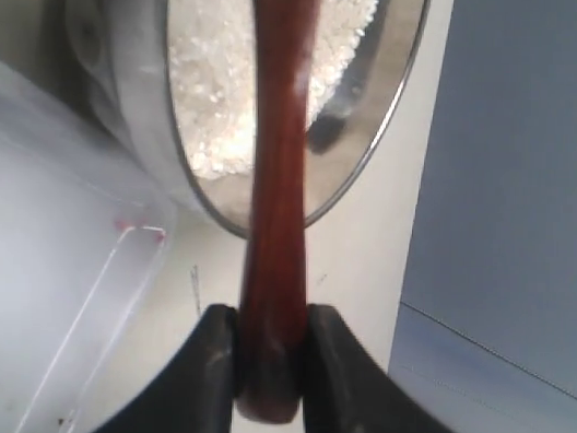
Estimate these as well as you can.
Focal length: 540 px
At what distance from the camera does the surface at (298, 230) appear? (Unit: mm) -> 103 millimetres
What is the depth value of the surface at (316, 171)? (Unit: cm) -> 19.8 centimetres
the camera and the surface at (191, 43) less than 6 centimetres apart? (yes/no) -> No
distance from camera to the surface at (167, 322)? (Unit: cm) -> 25.1 centimetres
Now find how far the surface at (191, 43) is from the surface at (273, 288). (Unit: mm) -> 69 millimetres
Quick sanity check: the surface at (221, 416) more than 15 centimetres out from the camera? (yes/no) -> No
